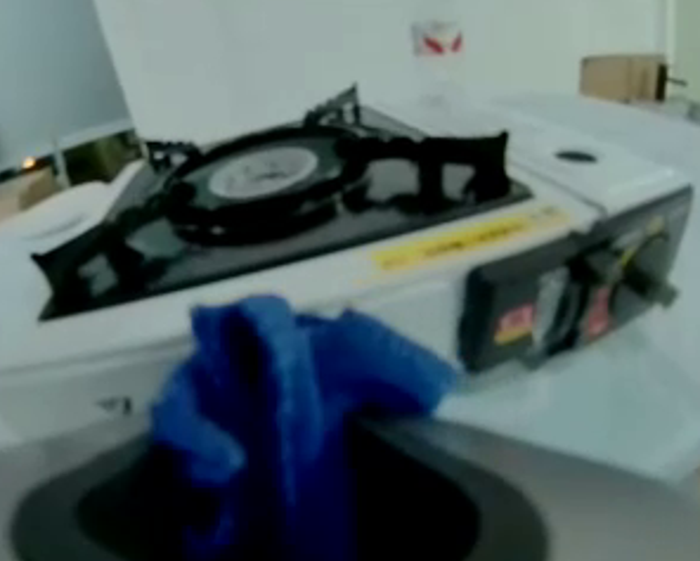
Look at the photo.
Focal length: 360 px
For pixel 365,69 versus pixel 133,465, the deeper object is pixel 365,69.
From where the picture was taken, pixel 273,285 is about 11.9cm away.
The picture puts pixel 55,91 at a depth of 100.2cm.
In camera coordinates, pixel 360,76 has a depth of 104.1cm.
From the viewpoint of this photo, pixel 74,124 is 111.1cm away.
